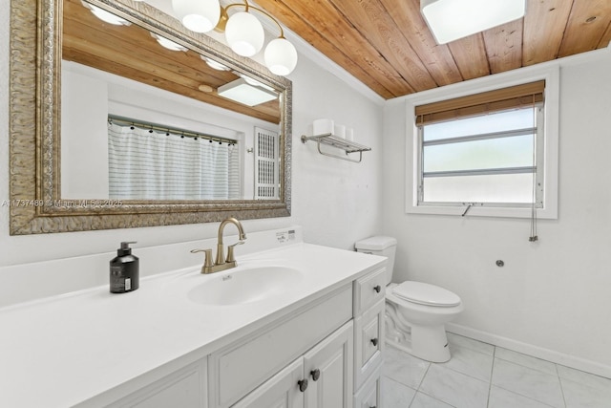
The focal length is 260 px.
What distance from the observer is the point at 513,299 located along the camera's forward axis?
1.99 m

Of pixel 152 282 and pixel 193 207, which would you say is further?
pixel 193 207

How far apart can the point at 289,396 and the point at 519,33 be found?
2158 millimetres

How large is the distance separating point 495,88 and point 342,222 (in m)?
1.60

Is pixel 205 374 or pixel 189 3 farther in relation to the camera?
pixel 189 3

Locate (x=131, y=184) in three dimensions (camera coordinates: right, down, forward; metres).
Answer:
(-0.63, -0.07, 0.94)

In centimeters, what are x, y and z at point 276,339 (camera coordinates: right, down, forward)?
(-8, 37, 71)

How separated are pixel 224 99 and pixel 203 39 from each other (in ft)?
0.81

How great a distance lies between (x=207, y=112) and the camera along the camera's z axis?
3.84 ft

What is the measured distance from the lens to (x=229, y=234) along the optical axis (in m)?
1.24

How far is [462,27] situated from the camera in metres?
1.40

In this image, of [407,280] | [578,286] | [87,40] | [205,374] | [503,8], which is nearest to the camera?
[205,374]

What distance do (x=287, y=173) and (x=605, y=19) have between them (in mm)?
1890

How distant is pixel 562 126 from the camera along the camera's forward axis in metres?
1.81

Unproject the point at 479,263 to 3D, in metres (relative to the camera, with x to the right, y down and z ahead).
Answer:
(1.41, 0.48, 2.11)

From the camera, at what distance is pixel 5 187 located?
27.5 inches

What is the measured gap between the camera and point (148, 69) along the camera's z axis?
99 cm

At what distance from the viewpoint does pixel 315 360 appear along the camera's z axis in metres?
0.85

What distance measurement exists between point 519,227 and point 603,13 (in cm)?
132

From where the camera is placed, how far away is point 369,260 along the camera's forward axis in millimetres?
1204

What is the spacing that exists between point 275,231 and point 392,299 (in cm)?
114

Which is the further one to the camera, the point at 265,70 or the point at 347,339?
the point at 265,70

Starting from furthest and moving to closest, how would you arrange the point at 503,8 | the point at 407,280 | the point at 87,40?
the point at 407,280
the point at 503,8
the point at 87,40
